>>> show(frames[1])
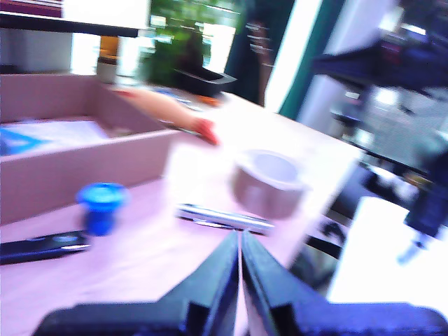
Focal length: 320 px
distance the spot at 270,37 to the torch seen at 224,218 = 1.007 m
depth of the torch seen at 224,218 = 0.357 m
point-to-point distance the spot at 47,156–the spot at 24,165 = 0.020 m
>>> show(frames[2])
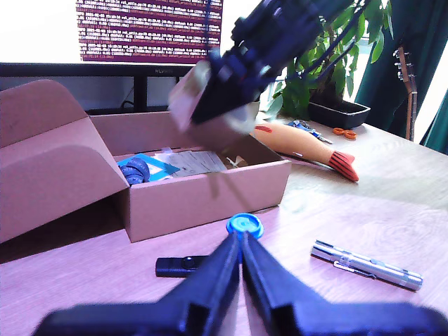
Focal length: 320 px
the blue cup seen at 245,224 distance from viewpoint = 0.310 m
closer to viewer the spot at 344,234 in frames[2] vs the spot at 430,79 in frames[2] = the spot at 344,234 in frames[2]
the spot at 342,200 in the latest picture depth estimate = 0.461 m
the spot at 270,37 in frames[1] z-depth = 1.180 m
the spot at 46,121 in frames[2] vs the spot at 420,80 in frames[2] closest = the spot at 46,121 in frames[2]
